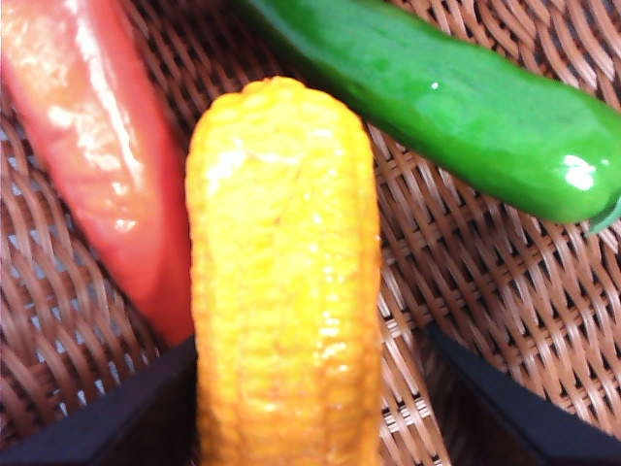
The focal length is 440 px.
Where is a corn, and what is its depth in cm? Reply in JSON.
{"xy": [285, 282], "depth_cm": 9.2}
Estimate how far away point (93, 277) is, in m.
0.126
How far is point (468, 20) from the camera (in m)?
0.147
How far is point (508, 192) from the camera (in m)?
0.114
